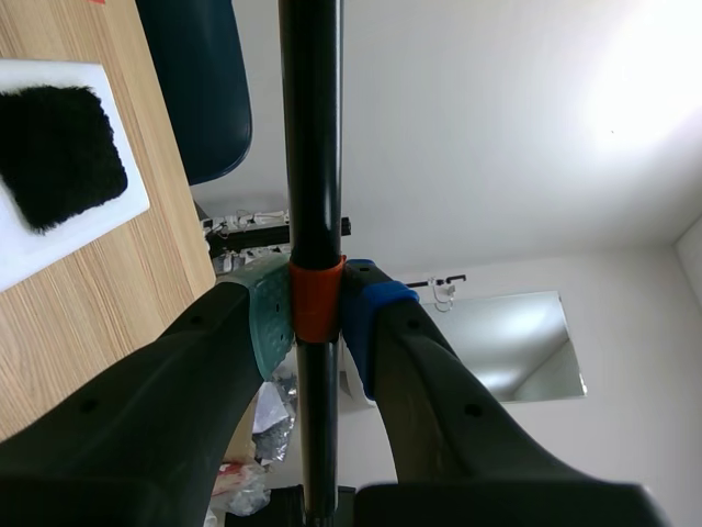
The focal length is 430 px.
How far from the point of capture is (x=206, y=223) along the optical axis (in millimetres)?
1929

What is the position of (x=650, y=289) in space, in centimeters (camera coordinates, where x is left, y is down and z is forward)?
(-164.9, 15.9, 238.6)

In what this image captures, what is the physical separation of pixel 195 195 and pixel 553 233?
1.824 m

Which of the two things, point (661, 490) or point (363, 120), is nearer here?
point (363, 120)

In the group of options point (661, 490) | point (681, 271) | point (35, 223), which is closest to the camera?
point (35, 223)

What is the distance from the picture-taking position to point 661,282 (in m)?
2.394

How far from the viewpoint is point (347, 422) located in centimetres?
237.5

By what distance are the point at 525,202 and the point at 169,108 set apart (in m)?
1.810

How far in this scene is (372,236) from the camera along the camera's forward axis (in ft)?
7.515

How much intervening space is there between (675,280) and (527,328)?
0.865 metres

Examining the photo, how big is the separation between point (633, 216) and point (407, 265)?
1.220m

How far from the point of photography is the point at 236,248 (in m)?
1.982

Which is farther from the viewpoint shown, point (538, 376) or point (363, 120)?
point (538, 376)

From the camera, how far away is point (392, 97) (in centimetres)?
146.8

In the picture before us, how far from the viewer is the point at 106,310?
0.398 m

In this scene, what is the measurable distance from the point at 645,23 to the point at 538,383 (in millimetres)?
1747

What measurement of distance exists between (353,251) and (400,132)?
93.6 cm

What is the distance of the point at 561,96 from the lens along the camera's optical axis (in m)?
1.479

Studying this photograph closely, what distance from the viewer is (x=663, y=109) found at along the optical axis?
5.065 feet

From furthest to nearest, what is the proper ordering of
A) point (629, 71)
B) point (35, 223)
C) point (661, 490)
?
point (661, 490) > point (629, 71) > point (35, 223)

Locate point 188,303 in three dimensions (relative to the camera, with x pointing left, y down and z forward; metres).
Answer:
(0.216, 0.054, 0.544)

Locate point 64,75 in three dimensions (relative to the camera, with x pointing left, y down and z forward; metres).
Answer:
(0.188, -0.119, 0.271)

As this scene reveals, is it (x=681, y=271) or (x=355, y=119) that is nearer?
(x=355, y=119)
